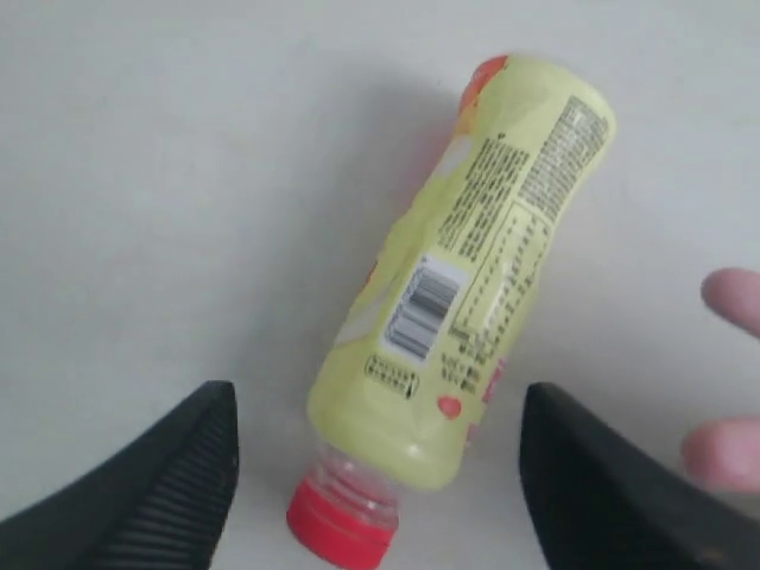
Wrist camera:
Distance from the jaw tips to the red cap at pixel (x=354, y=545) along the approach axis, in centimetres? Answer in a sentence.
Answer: Moving straight along its axis, the tool tip reaches the level of the red cap at pixel (x=354, y=545) after 6.1 cm.
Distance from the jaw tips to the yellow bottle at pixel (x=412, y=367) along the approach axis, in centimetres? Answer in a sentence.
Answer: Moving straight along its axis, the tool tip reaches the level of the yellow bottle at pixel (x=412, y=367) after 8.3 cm.
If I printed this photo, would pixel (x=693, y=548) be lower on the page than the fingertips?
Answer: Yes.
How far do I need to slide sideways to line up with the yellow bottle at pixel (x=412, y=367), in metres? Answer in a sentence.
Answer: To line the gripper up with the yellow bottle at pixel (x=412, y=367), it needs to move 0.012 m to the right.
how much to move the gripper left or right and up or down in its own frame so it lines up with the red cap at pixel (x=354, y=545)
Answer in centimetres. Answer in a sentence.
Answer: The gripper should go 0.9 cm to the left and 9.4 cm down.
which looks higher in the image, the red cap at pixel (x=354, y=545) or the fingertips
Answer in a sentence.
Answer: The fingertips are higher in the image.
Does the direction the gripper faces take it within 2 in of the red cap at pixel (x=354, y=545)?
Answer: No
